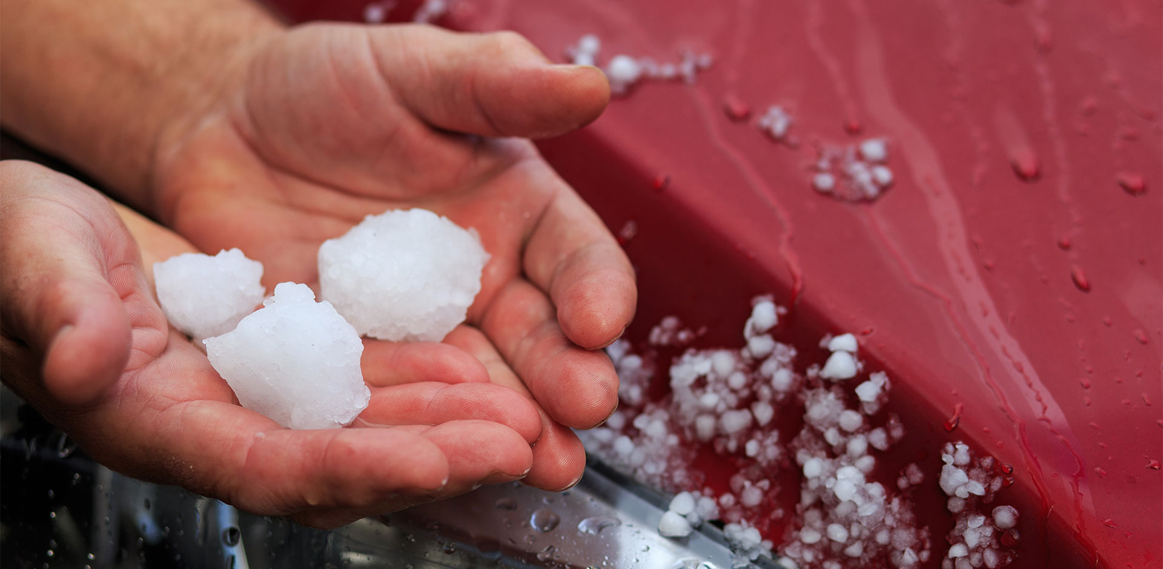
Set the gripper width for the white ice chunk @ x=403, y=275: how wide is it? (in inches) Use a full sentence. Measured across, the white ice chunk @ x=403, y=275 comes to 1.9 in.
From this vantage point, how far off is the white ice chunk @ x=403, y=275? (in inches) Use a full sentence. In this image, the depth of the white ice chunk @ x=403, y=275 is roughly 10.3 in.
